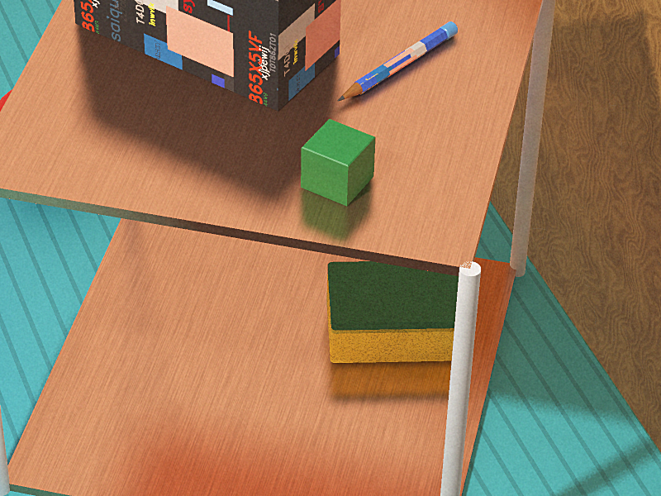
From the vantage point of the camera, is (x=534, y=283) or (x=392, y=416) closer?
(x=392, y=416)

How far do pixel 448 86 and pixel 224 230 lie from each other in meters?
0.167

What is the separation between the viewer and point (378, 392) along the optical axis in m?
1.321

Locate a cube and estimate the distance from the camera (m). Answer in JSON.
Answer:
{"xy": [337, 162], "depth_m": 1.076}

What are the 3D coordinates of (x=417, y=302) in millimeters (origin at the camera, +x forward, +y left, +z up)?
(1329, -55, -34)

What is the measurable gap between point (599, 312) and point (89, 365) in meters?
0.427

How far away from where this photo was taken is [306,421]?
4.271ft

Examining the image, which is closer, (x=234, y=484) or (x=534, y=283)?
(x=234, y=484)

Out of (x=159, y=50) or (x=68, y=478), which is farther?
(x=68, y=478)

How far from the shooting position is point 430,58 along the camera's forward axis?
46.69 inches

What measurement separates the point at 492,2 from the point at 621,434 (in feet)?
0.928

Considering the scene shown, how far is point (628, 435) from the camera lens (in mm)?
1307

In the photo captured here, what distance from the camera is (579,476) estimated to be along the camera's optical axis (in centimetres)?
128.2

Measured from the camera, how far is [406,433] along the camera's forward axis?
1296mm

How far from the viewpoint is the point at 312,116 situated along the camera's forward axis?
3.760 ft

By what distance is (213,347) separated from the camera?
1347mm

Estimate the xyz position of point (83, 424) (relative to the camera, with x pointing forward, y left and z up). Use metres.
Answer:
(1.296, 0.151, -0.108)

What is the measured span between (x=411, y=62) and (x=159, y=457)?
289mm
